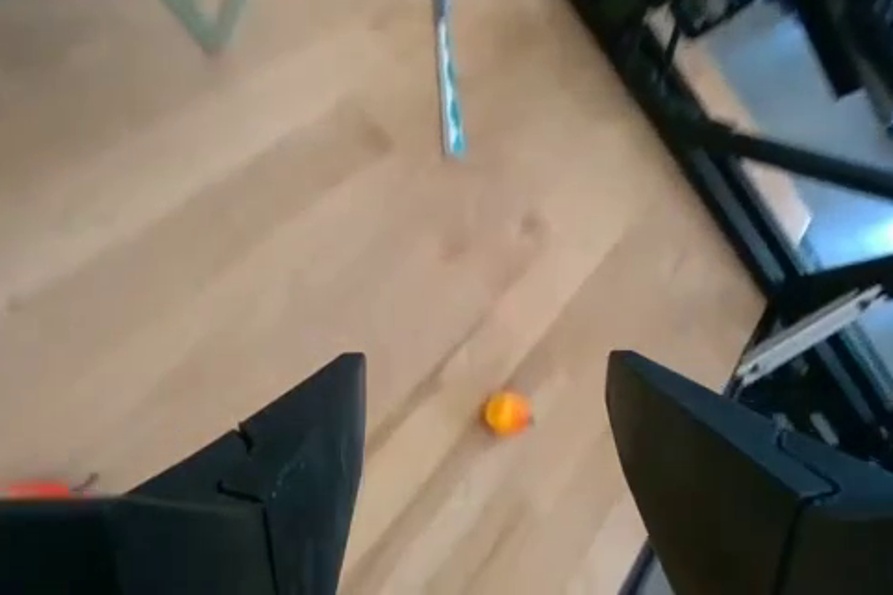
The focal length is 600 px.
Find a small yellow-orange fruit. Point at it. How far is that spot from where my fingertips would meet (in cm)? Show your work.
Where the fingertips would meet: pixel (484, 372), depth ≈ 11.0 cm
Small yellow-orange fruit: pixel (508, 408), depth ≈ 42.5 cm
Forward = object depth - fingertip depth = 42.5 - 11.0 = 31.5 cm
Right of the fingertips ≈ 4.6 cm
Down from the fingertips ≈ 8.1 cm
Total distance = sqrt(forward^2 + right^2 + down^2) = sqrt(31.5^2 + 4.6^2 + 8.1^2) = 32.8 cm
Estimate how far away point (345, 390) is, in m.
0.088
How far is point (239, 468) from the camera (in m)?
0.064
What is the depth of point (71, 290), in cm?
32.2
